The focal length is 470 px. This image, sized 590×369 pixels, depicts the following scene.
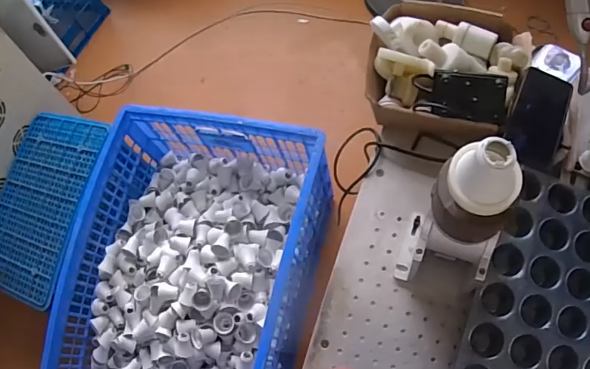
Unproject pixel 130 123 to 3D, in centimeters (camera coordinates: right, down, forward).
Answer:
(-48.8, -19.7, 131.2)

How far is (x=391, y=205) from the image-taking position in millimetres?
648

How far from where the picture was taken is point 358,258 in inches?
24.75

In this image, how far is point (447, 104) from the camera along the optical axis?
60.6cm

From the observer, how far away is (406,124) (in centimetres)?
68.1

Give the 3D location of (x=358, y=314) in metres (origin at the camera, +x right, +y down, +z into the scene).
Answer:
(0.083, 0.173, 0.598)

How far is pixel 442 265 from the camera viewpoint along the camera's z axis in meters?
0.60

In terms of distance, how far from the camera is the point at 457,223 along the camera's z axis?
1.330ft

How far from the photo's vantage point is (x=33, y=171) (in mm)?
1371

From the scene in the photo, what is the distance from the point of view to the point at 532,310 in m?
0.53

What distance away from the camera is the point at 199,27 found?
204.3 centimetres

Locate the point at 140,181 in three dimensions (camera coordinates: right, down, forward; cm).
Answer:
(-51.1, -3.2, 148.5)
